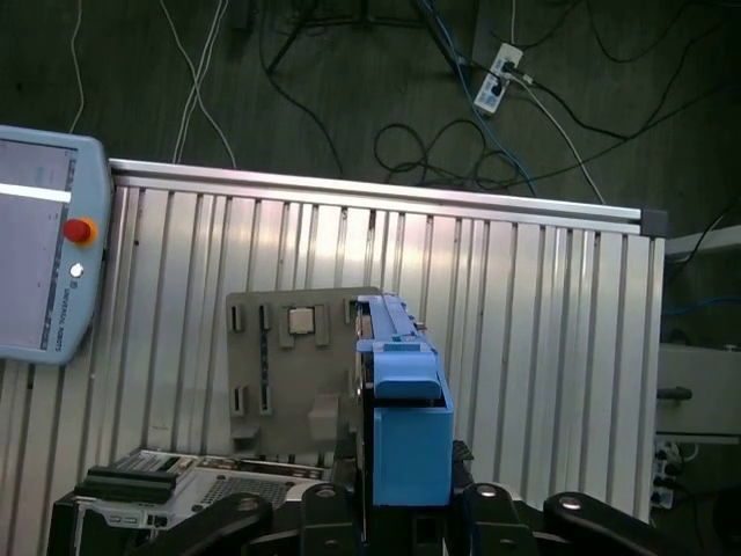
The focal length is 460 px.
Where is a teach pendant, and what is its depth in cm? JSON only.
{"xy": [41, 254], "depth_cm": 58.6}
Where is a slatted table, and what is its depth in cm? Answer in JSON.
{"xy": [521, 301], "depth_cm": 64.0}
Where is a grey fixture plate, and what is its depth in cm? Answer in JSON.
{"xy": [290, 370], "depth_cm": 61.6}
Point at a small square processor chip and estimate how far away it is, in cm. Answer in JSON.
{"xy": [303, 320], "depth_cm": 61.3}
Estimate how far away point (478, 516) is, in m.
0.101
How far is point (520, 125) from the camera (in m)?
1.520
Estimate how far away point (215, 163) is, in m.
1.475
